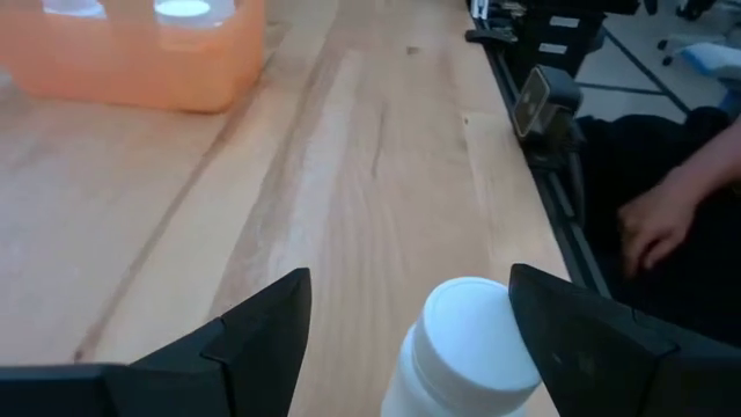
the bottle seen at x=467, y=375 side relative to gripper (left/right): right
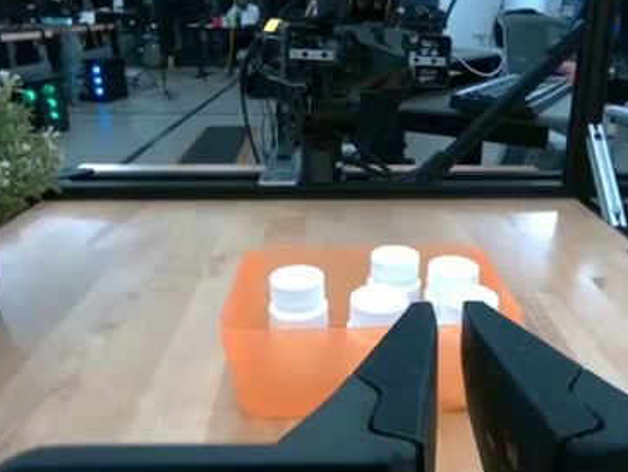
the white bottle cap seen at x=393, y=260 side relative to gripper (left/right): left
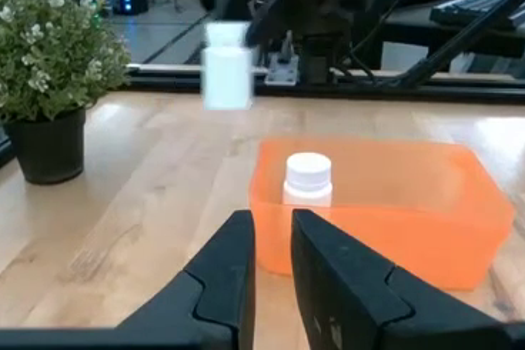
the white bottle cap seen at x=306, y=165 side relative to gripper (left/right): right
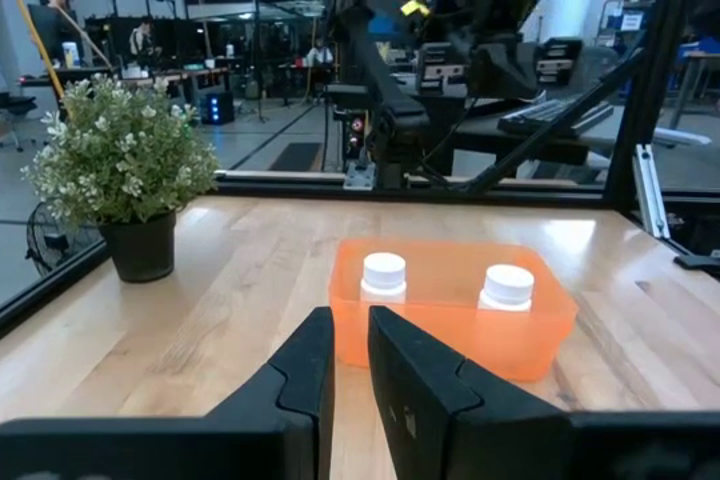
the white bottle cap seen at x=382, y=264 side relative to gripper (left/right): right
